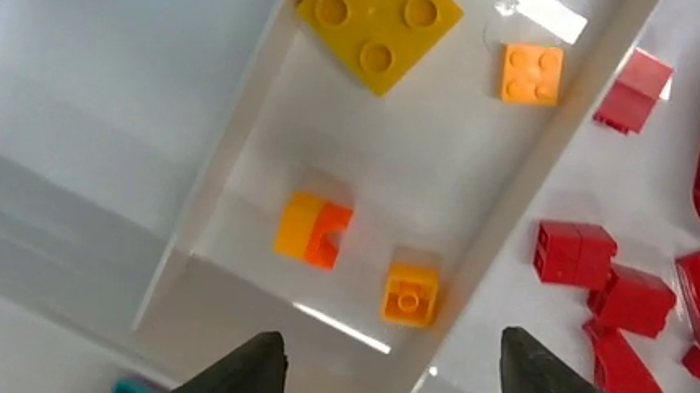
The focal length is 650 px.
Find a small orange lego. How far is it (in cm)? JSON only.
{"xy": [532, 67], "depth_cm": 17.8}
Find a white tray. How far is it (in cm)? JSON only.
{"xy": [97, 189], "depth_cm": 20.2}
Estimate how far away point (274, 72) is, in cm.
18.6
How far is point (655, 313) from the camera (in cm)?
19.6
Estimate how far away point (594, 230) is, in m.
0.20
